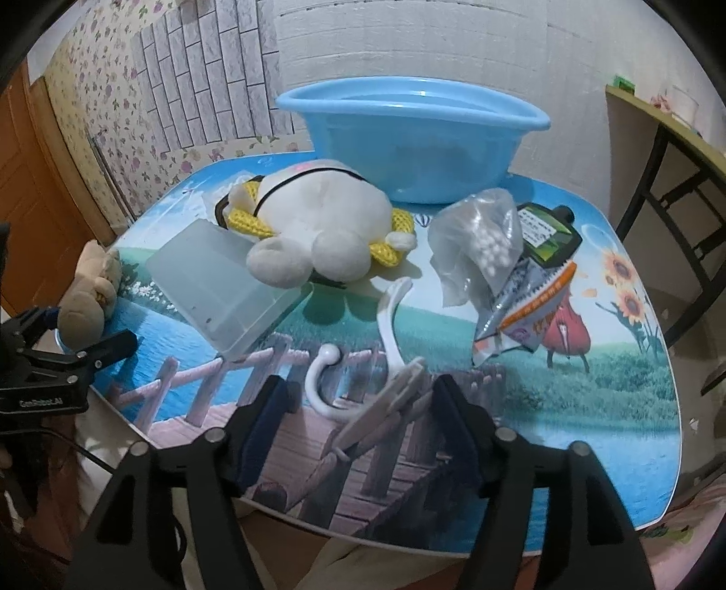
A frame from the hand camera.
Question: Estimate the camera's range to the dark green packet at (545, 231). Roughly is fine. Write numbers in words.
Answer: Six inches.

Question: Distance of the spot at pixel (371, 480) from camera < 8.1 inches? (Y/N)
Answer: Y.

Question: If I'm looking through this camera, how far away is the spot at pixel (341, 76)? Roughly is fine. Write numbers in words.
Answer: Twenty-one inches.

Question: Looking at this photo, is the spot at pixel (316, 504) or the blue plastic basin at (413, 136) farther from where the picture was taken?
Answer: The blue plastic basin at (413, 136).

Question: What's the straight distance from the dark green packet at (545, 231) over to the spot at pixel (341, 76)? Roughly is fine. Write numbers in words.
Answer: Twenty-seven inches.

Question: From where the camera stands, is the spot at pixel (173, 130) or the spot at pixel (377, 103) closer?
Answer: The spot at pixel (377, 103).

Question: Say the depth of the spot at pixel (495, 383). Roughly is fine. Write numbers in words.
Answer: Five inches.

